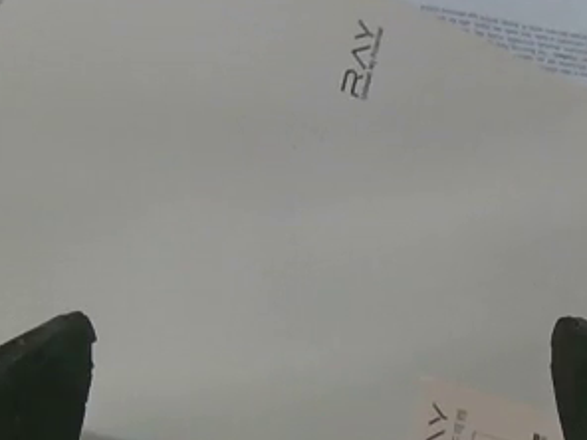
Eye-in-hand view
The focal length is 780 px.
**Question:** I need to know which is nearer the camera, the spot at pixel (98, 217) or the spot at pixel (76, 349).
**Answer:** spot at pixel (76, 349)

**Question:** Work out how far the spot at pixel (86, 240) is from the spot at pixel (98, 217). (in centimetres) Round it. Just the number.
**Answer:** 1

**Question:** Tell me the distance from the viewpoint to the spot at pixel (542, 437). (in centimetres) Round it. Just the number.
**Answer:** 35

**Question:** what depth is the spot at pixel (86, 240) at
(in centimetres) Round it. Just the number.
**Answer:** 33

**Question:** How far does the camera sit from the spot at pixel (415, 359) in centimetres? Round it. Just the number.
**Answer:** 36

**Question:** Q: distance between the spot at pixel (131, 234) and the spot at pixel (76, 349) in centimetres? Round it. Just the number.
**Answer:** 19

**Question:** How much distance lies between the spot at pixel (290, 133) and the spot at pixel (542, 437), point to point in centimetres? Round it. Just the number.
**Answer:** 18

